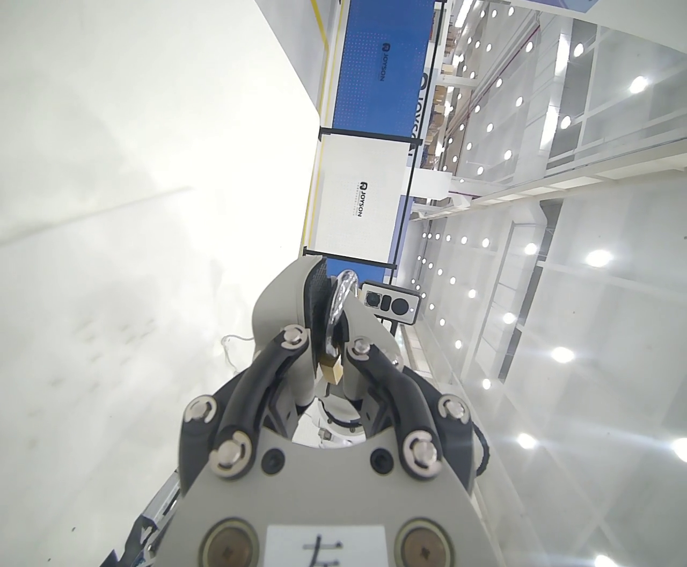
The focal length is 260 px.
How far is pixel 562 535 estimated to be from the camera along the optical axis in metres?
3.39

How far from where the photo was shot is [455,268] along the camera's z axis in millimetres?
6600

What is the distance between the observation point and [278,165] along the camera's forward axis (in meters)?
0.44

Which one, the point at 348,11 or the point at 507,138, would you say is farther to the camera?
the point at 507,138

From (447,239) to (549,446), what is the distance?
16.365 feet

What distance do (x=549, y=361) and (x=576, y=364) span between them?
0.46m

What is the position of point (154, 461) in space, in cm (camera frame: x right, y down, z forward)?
(-21.1, 20.9, 28.6)

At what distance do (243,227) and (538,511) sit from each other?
6.33m

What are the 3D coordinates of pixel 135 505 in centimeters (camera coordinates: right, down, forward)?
(-22.5, 25.1, 26.6)

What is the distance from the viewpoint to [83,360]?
17.7cm

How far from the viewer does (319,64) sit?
93.13 inches

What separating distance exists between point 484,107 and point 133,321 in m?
8.04

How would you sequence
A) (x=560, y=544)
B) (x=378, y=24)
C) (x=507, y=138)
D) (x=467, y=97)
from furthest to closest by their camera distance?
1. (x=467, y=97)
2. (x=507, y=138)
3. (x=560, y=544)
4. (x=378, y=24)

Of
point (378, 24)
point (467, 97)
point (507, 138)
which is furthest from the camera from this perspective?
point (467, 97)

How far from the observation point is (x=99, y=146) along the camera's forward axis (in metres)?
0.16

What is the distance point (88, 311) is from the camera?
0.17m

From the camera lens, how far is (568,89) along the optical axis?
393.7cm

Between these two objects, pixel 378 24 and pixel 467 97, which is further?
pixel 467 97

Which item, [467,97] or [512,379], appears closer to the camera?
[512,379]

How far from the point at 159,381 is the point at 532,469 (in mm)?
6134

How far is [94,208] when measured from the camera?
164mm

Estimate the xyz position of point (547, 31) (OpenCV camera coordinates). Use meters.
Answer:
(3.913, -4.616, 4.094)

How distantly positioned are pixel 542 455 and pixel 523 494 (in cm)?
90.3
